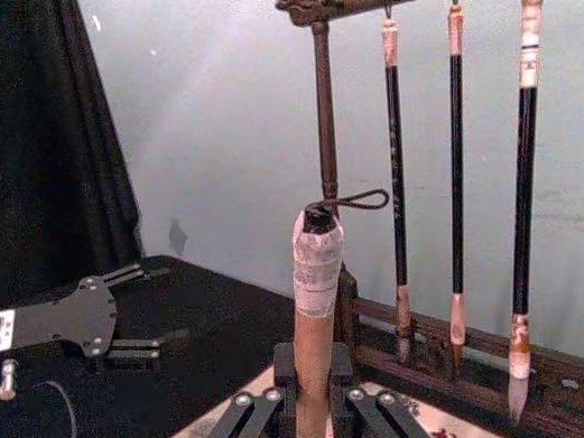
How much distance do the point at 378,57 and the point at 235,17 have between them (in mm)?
224

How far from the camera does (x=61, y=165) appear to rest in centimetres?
86.4

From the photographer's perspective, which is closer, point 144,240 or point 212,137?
point 212,137

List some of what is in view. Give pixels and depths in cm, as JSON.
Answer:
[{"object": "brush", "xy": [316, 283], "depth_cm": 11.9}]

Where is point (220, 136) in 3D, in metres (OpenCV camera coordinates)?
(-0.106, -0.123, 0.652)

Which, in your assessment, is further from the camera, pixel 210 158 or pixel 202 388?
pixel 210 158

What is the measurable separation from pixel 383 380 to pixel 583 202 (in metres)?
0.24

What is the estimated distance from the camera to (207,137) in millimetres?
675

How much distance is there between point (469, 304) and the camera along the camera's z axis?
442 mm

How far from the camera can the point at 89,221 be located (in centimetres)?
89.1

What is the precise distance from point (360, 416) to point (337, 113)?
15.89 inches

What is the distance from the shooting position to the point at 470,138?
39.3cm

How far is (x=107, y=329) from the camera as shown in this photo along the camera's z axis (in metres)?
0.34

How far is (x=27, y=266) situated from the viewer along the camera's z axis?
84.7 cm

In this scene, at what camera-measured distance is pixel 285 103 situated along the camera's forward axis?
1.779 feet

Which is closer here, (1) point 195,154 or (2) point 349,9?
(2) point 349,9

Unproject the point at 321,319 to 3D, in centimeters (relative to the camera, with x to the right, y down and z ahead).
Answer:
(0.9, 3.0, 13.0)

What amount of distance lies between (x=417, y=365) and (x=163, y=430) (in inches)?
9.34
